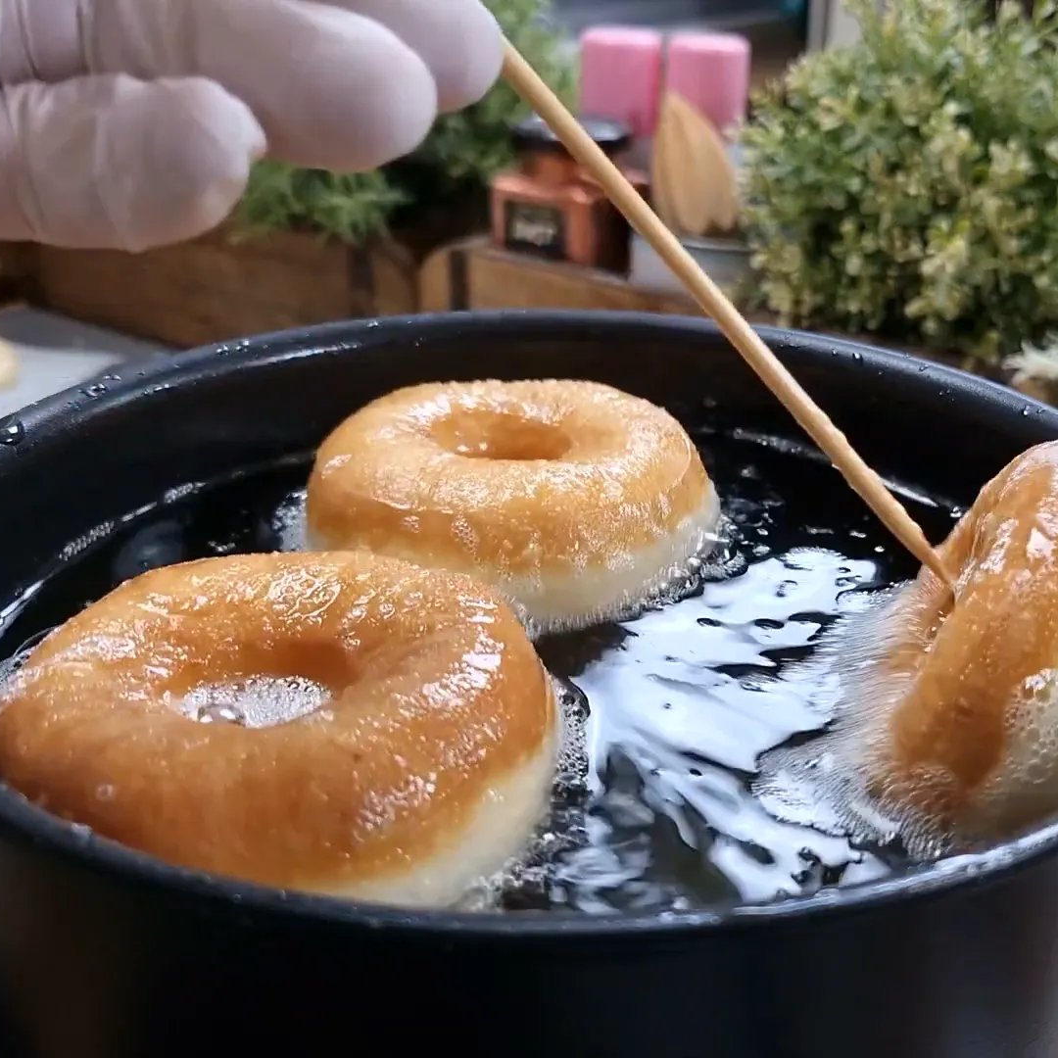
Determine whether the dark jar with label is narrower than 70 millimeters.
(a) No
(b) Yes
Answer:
(b) Yes
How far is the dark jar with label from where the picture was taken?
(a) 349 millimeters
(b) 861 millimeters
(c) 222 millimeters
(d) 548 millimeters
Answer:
(d) 548 millimeters
